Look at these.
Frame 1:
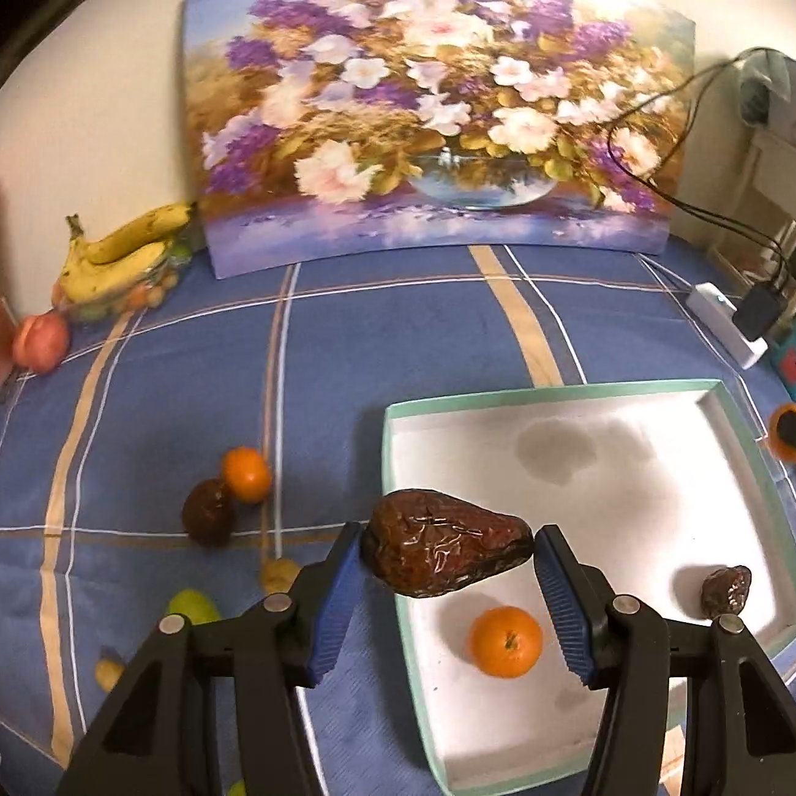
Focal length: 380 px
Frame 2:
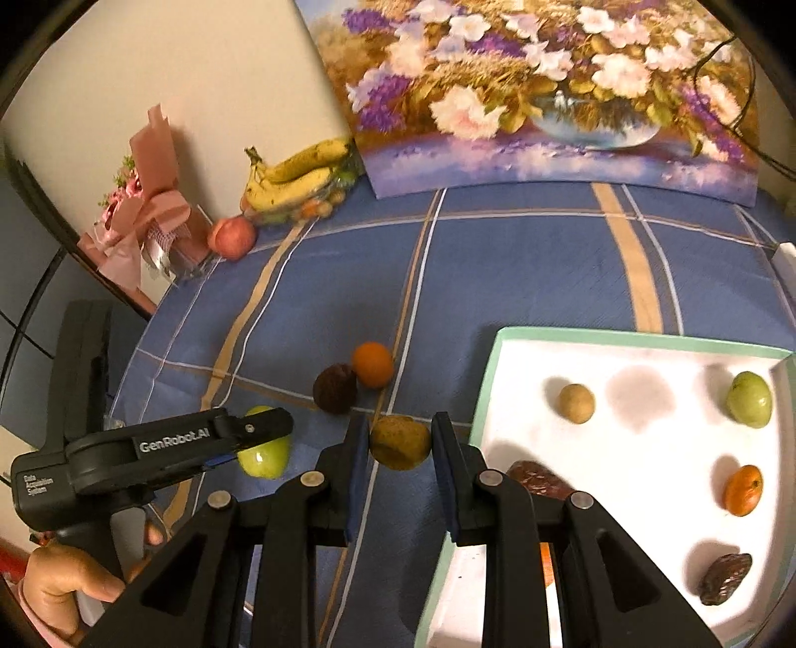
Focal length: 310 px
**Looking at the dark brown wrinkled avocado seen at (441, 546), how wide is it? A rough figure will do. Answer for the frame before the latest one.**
3 centimeters

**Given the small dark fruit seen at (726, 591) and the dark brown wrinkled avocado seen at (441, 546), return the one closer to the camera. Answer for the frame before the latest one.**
The dark brown wrinkled avocado

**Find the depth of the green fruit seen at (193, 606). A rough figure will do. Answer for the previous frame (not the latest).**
15 centimeters

